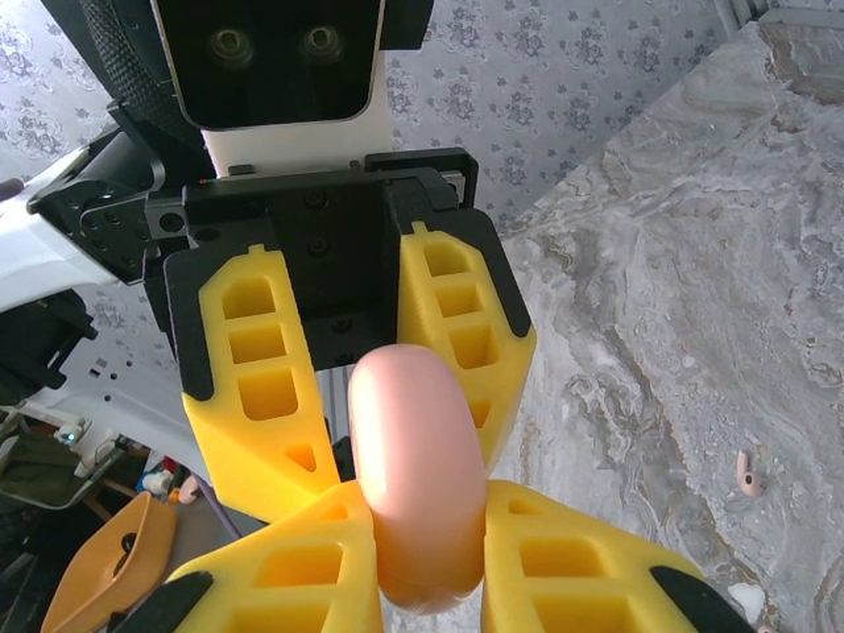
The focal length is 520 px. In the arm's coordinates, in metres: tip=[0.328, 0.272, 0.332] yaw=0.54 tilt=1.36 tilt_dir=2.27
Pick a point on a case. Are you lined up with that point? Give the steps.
Case: pixel (416, 475)
Going straight down, the gripper lands at: (429, 512)
Error right in the image ≈ 0.010 m, ignoring height (the point only appears left of the landing spot because of the viewpoint)
Error up in the image ≈ -0.005 m, ignoring height (the point only appears above the landing spot because of the viewpoint)
Image right, in the arm's axes = (cos(yaw), sin(yaw)) = (cos(0.54), sin(0.54)) = (0.858, 0.514)
Image up, in the arm's axes = (-sin(yaw), cos(yaw)) = (-0.514, 0.858)
Move = error right × image right + error up × image up = 0.010 × (0.858, 0.514) + (-0.005) × (-0.514, 0.858) = (0.011, 0.001) m
Goal = tip + move = (0.328, 0.272) + (0.011, 0.001) = (0.339, 0.273) m
Distance to move = √(0.011² + 0.001²) = 0.011 m
Lined up (within 0.02 m)? 0.011 < 0.02, so yes
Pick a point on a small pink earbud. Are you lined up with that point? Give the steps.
Small pink earbud: pixel (748, 475)
Going straight down, the gripper lands at: (429, 512)
Error right in the image ≈ 0.040 m
Error up in the image ≈ 0.142 m
Image right, in the arm's axes = (cos(yaw), sin(yaw)) = (cos(0.54), sin(0.54)) = (0.858, 0.514)
Image up, in the arm's axes = (-sin(yaw), cos(yaw)) = (-0.514, 0.858)
Move = error right × image right + error up × image up = 0.040 × (0.858, 0.514) + 0.142 × (-0.514, 0.858) = (-0.039, 0.142) m
Goal = tip + move = (0.328, 0.272) + (-0.039, 0.142) = (0.289, 0.414) m
Distance to move = √((-0.039)² + 0.142²) = 0.147 m
Lined up (within 0.02 m)? 0.147 ≥ 0.02, so no
